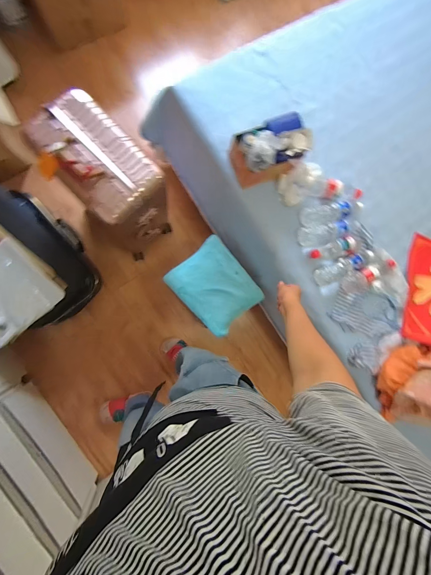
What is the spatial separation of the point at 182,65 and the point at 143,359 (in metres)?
1.595

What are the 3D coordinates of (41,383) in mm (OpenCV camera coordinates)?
(-778, 430, 1130)

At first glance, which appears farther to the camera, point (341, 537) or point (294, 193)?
point (294, 193)

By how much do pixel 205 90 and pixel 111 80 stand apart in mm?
770

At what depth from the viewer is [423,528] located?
15.5cm

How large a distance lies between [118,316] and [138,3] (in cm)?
150.7

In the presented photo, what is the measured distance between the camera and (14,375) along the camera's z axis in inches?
41.35

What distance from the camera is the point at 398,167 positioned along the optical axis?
0.983 meters

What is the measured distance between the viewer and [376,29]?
3.312ft

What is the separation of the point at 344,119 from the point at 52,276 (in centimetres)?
121.8

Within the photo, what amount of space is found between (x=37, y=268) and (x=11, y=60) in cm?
91.8

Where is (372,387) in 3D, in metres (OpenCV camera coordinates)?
(0.571, 0.361, 0.918)

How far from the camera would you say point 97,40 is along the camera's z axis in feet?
3.889

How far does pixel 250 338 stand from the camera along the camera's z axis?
139.0cm

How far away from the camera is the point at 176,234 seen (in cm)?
128.8

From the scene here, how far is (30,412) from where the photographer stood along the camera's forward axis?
1.057 m

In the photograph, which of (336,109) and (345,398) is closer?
(345,398)

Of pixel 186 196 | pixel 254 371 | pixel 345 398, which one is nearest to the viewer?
pixel 345 398

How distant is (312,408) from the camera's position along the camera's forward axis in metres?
0.276

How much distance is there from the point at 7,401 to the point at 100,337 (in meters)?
0.408

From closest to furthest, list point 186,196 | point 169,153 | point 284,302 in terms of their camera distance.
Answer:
point 284,302 → point 169,153 → point 186,196

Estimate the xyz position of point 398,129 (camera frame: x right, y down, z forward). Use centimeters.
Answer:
(70.3, -60.8, 97.2)

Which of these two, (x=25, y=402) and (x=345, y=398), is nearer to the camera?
(x=345, y=398)
